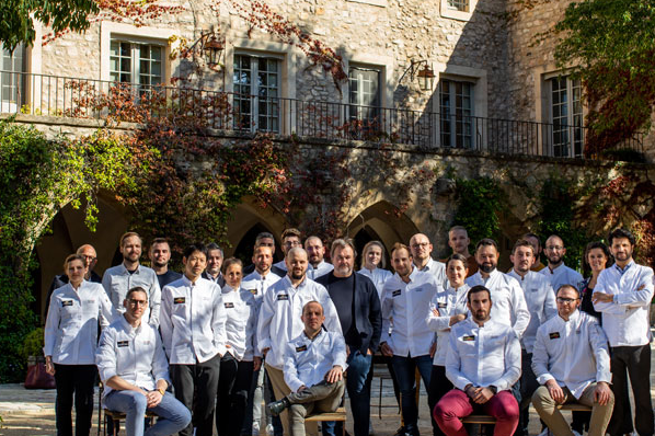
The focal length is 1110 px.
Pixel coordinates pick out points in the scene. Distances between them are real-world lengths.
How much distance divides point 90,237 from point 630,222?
10320 millimetres

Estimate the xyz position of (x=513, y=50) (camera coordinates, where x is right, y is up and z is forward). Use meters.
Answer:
(3.84, 3.45, 22.87)

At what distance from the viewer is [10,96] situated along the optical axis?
17.8m

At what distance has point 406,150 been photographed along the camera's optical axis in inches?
757

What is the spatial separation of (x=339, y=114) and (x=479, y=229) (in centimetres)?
345

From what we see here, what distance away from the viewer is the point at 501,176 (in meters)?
20.1

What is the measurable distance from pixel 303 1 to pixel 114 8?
369cm

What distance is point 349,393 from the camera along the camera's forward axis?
29.3 ft

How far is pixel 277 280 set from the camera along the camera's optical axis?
29.2 ft

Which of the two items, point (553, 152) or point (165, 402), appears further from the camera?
point (553, 152)

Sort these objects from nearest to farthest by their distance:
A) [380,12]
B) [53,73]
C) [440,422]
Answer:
[440,422], [53,73], [380,12]

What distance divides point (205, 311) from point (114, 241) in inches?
517

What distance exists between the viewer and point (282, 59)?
20328mm

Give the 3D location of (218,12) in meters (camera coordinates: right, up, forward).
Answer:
(-1.94, 3.65, 19.69)

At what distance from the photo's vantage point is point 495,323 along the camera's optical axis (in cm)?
822

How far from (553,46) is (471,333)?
14.8 meters

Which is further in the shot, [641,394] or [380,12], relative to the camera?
[380,12]

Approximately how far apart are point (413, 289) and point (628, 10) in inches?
378

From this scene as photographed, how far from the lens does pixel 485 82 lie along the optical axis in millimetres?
22680

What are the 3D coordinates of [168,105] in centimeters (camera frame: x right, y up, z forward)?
(-266, 187, 1854)

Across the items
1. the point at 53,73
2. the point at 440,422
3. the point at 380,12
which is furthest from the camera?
the point at 380,12

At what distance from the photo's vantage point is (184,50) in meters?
19.3

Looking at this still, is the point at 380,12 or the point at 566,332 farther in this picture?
the point at 380,12
